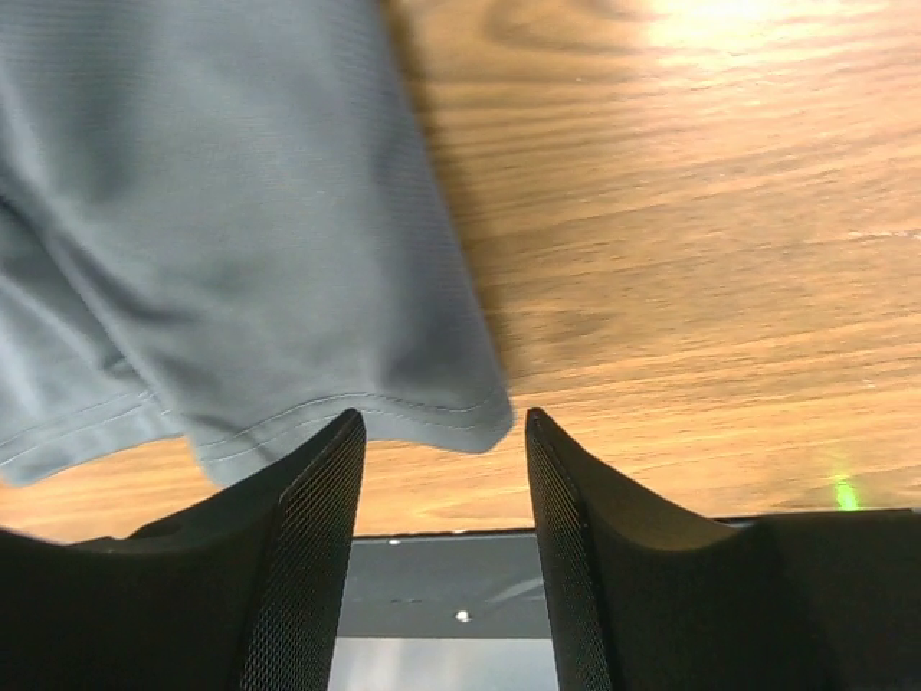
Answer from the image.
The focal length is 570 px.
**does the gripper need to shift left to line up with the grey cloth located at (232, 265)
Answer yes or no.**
Yes

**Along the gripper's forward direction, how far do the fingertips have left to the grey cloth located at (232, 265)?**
2.3 centimetres

